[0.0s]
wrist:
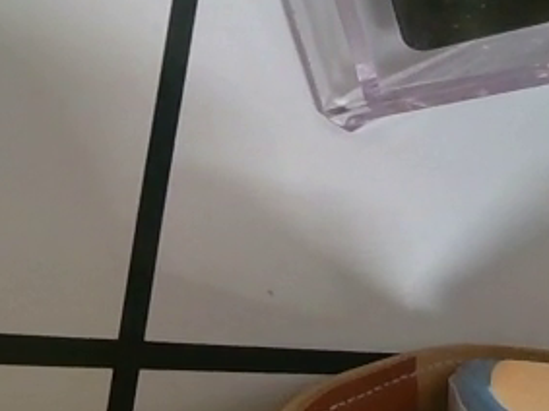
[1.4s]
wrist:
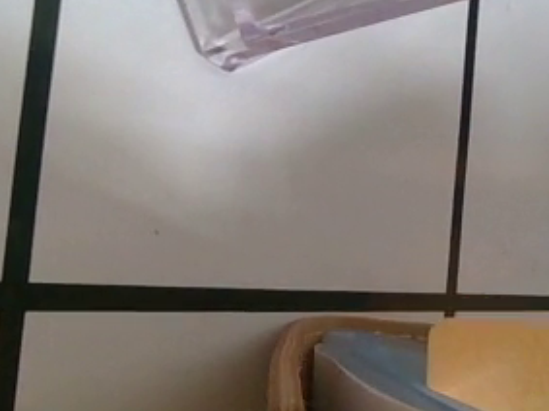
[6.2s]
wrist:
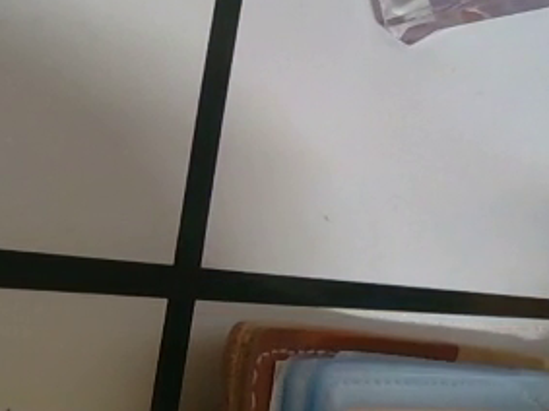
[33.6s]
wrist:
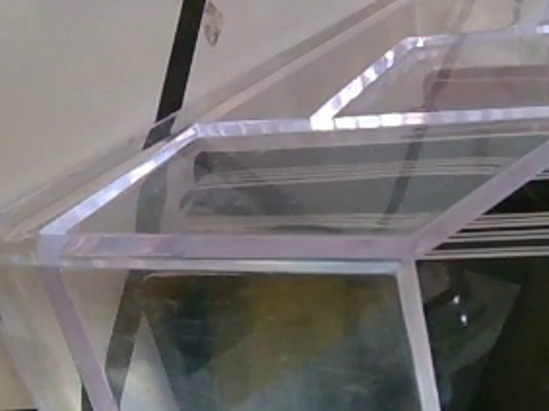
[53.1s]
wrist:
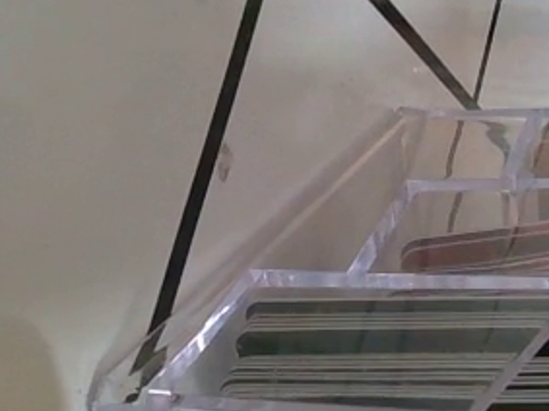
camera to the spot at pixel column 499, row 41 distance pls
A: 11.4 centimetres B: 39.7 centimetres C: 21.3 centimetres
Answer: C
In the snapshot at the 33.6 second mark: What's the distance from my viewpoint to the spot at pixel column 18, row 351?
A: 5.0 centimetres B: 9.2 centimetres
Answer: B
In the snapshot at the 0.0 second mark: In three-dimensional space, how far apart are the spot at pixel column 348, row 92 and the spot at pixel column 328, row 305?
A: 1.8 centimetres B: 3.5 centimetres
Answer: B
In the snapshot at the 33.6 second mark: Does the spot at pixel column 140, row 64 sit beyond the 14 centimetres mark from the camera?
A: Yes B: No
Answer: B
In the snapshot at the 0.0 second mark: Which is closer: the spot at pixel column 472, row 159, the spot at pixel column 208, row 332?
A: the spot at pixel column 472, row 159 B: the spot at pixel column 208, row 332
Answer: B
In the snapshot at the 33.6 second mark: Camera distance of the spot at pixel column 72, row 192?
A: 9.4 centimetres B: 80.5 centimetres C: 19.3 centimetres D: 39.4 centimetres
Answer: A
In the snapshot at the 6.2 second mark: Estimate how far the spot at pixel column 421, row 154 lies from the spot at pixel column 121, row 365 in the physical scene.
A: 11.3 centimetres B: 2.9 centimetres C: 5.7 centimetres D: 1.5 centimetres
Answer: C
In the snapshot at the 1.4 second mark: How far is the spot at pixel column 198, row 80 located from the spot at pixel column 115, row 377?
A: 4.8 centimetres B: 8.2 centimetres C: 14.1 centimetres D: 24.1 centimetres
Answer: A
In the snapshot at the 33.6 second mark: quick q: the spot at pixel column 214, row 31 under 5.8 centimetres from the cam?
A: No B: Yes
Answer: A
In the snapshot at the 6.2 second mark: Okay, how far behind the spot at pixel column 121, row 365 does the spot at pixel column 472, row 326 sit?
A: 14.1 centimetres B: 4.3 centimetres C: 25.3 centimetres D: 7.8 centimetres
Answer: B
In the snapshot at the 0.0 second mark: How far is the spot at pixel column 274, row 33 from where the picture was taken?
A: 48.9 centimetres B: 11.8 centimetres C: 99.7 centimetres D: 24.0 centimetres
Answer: B
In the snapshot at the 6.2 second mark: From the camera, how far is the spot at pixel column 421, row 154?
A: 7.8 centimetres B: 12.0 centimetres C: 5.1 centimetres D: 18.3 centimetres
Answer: B
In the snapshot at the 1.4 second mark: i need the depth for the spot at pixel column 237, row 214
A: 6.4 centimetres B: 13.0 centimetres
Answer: B
